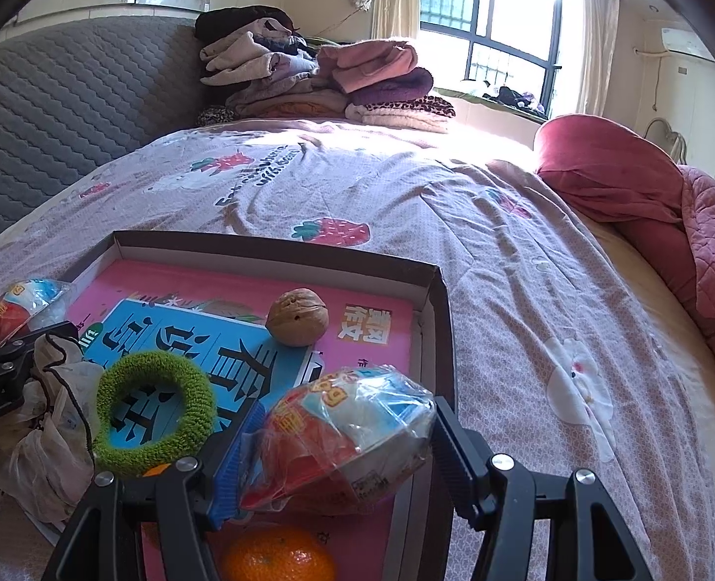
From the lens, the walnut at [297, 323] is about 0.16 m away.
The surface at [285, 423] sits 0.09 m from the camera.
The mandarin at [280, 569] has a depth from the camera of 0.06 m.
Between the surface at [498, 490] and the walnut at [297, 323], the distance is 0.12 m.
